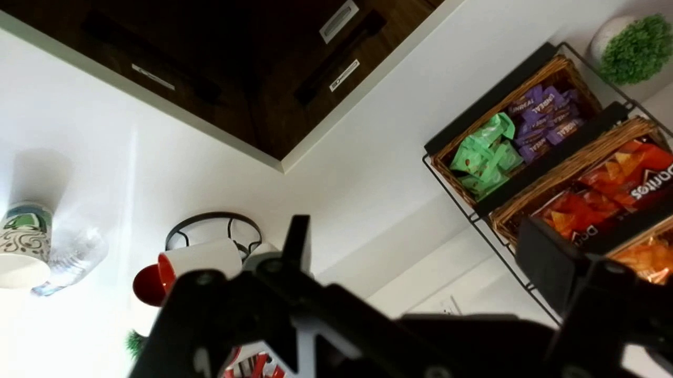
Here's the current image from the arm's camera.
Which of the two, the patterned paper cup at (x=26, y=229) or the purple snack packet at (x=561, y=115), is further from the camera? purple snack packet
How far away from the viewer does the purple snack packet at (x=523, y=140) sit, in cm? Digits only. 80.7
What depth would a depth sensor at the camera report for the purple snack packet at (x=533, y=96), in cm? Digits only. 75.6
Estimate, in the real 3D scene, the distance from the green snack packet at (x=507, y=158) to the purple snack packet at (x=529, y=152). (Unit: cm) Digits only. 5.8
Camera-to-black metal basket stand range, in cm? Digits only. 72.4
